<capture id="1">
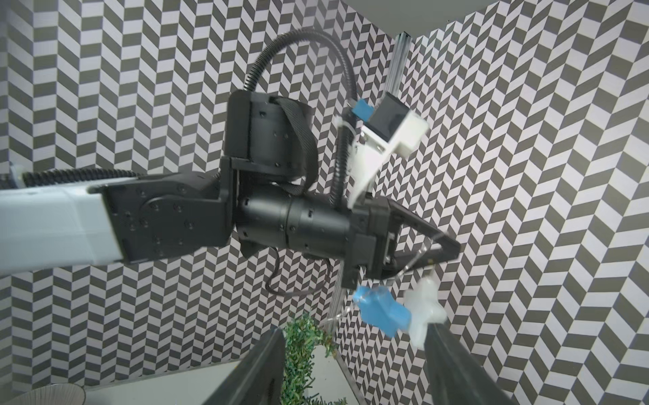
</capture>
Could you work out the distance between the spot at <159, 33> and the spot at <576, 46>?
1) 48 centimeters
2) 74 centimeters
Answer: 2
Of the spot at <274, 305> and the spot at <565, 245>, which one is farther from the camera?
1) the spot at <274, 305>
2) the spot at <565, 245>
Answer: 1
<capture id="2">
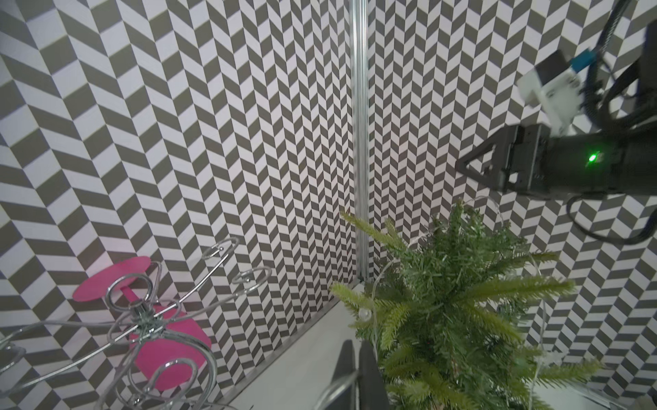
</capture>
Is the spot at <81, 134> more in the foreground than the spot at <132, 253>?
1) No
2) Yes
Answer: 2
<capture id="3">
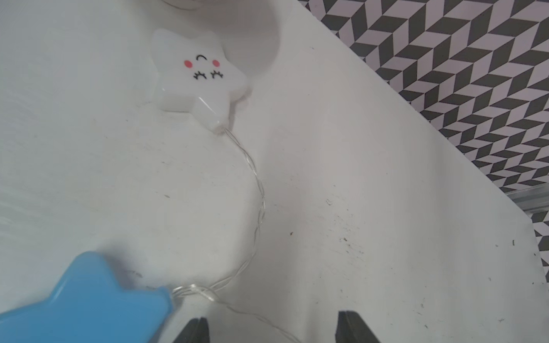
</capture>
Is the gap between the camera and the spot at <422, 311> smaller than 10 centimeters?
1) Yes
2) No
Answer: 2
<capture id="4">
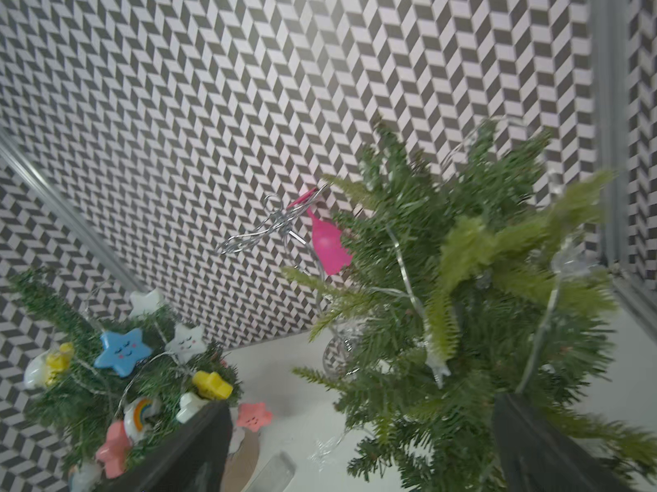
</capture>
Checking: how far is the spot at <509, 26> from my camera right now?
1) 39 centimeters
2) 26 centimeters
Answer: 1
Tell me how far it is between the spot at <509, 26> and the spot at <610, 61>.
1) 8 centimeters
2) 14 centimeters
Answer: 2
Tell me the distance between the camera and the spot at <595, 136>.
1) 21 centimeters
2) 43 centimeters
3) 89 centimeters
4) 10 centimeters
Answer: 2
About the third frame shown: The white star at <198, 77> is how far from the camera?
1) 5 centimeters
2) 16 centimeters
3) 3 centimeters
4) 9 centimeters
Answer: 2
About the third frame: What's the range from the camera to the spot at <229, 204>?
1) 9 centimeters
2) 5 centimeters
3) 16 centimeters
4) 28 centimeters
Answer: 3
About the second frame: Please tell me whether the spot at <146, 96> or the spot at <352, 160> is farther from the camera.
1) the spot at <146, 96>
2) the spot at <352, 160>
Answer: 2
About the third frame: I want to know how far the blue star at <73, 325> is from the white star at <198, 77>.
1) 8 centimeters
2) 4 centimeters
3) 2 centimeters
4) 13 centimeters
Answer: 4
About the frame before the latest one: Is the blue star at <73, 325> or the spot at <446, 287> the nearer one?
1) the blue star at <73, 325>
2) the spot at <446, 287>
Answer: 1
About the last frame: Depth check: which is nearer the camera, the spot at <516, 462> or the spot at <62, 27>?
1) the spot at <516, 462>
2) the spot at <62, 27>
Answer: 1
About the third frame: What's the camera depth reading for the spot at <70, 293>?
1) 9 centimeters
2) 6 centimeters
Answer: 1
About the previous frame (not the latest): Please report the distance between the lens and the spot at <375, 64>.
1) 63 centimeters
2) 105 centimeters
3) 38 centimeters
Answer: 3
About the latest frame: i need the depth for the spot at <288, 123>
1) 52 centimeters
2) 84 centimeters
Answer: 1
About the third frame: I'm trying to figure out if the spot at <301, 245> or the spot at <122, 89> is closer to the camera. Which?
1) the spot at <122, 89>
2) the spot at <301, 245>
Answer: 1
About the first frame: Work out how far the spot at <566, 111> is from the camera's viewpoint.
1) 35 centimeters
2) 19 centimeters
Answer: 1
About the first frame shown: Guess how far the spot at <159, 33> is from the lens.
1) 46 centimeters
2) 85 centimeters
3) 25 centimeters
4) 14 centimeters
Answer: 1
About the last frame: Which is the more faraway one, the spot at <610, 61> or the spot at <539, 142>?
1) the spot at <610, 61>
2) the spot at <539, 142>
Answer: 1
